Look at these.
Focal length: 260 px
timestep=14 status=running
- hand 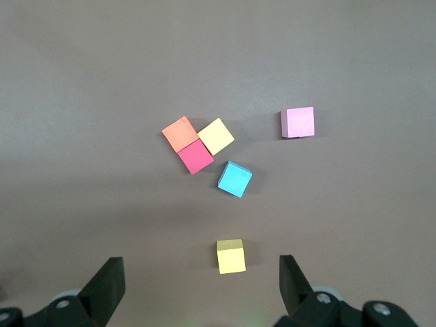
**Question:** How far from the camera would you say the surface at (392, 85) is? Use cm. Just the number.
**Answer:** 62.9

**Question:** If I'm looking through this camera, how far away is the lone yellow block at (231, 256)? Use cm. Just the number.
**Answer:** 63.0

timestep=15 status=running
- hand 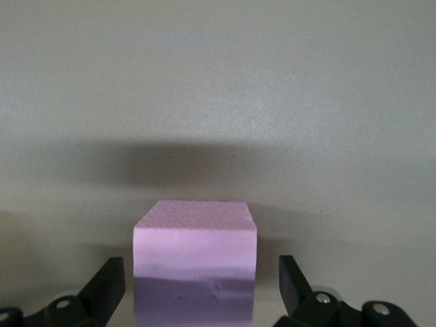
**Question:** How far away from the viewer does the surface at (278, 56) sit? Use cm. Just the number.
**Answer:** 17.7

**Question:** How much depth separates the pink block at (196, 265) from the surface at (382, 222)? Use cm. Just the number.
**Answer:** 6.1

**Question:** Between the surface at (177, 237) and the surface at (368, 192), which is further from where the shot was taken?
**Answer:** surface at (368, 192)

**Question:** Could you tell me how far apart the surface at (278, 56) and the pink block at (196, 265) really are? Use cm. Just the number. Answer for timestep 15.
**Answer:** 14.1

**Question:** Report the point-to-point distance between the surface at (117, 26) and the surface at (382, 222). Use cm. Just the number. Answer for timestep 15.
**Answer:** 22.7

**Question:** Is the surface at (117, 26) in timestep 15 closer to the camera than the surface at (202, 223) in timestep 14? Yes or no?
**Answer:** Yes.

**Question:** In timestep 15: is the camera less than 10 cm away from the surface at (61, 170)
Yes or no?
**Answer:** No.

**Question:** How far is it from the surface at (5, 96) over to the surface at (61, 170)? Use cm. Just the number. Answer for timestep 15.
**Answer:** 6.1

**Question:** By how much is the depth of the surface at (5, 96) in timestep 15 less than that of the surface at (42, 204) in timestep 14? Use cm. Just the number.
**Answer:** 49.2

